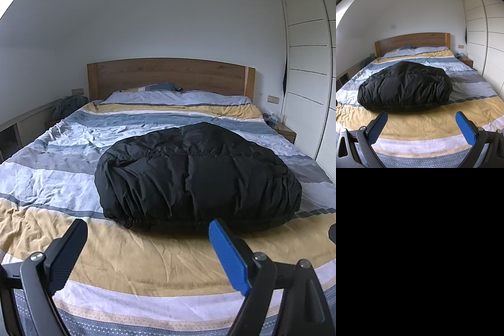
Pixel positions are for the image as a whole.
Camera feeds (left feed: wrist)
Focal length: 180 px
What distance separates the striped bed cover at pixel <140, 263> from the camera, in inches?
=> The depth is 12.1 in.
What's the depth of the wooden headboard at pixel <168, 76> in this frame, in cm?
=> Roughly 166.1 cm from the viewpoint.
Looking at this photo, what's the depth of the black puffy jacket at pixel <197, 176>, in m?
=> Approximately 0.347 m.
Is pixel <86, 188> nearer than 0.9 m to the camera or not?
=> yes
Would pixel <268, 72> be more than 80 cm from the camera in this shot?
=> yes
